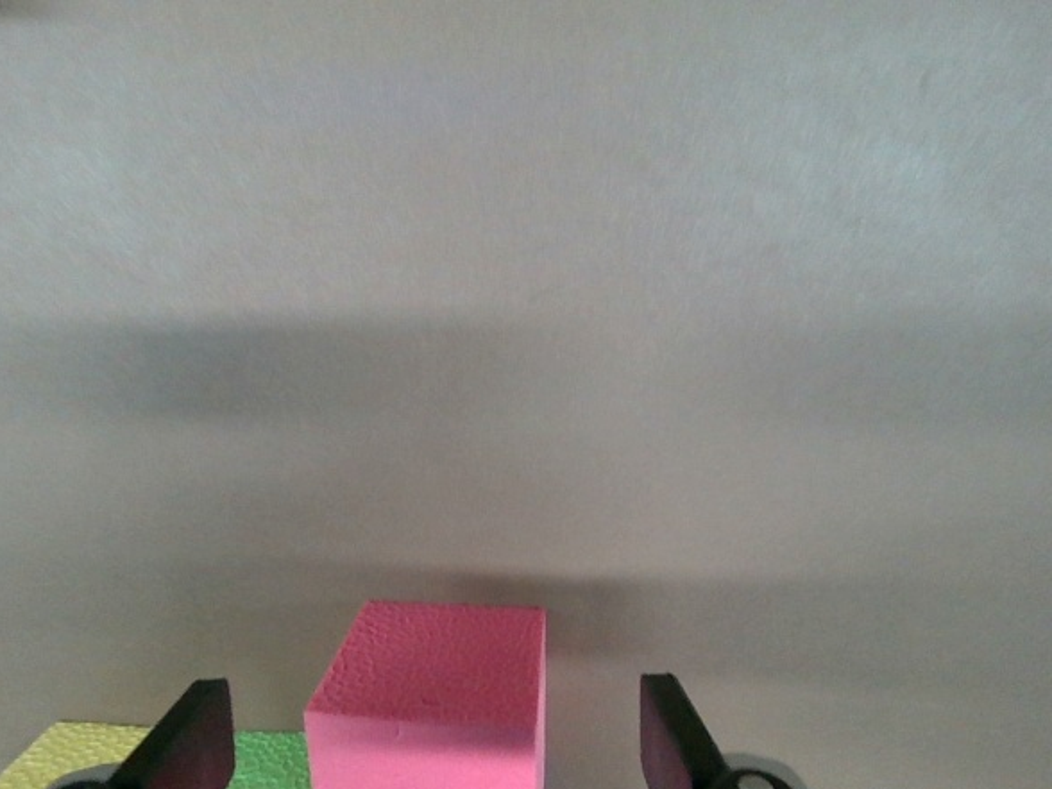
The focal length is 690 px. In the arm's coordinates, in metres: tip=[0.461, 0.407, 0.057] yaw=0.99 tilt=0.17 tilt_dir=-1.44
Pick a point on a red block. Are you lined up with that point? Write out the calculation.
Red block: pixel (435, 689)
Where the gripper would land: (473, 573)
Offset right in the picture: about -0.004 m
Offset up in the picture: about -0.011 m
Picture right, in the arm's axes = (cos(yaw), sin(yaw)) = (cos(0.99), sin(0.99)) = (0.549, 0.836)
Picture up, in the arm's axes = (-sin(yaw), cos(yaw)) = (-0.836, 0.549)
Move = offset right * picture right + offset up * picture up = -0.004 * (0.549, 0.836) + (-0.011) * (-0.836, 0.549) = (0.007, -0.009) m
Goal = tip + move = (0.461, 0.407) + (0.007, -0.009) = (0.468, 0.398) m
Length of the move = sqrt(0.007^2 + (-0.009)^2) = 0.011 m
Lined up (within 0.02 m)? 0.011 < 0.02, so yes
